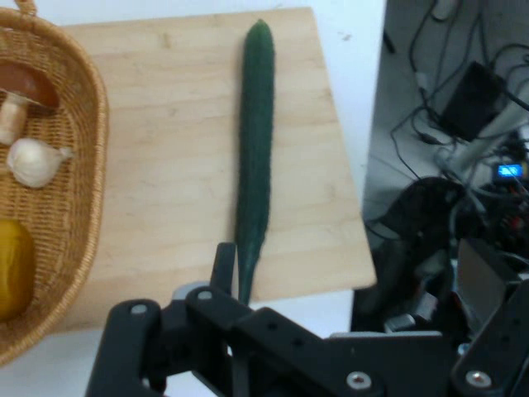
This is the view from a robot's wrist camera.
1. Would you mind estimating how wide the cucumber seen at (254, 150) is in m?
~0.035 meters.
2. Guess the length of the cucumber seen at (254, 150). Answer in m.
~0.328 meters.
3. how far is it the wicker basket seen at (79, 208) to the cucumber seen at (254, 150)
Answer in m.
~0.190 meters.
4. the depth at the wooden cutting board seen at (173, 165) in m?
~0.554 meters.
